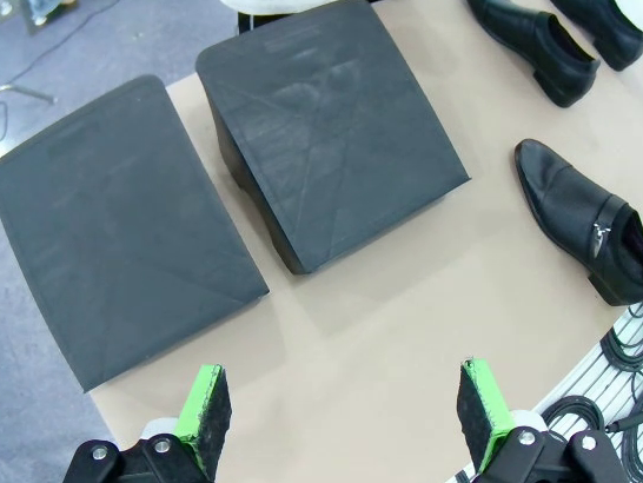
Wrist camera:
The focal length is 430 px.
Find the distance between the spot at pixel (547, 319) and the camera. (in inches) approx. 19 inches
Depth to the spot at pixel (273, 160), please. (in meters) approx. 0.41 meters
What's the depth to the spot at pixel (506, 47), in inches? approx. 23 inches
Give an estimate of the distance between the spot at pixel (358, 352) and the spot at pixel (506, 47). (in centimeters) approx. 53 centimeters
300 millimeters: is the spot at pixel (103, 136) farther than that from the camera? yes
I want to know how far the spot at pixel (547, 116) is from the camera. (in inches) approx. 22 inches
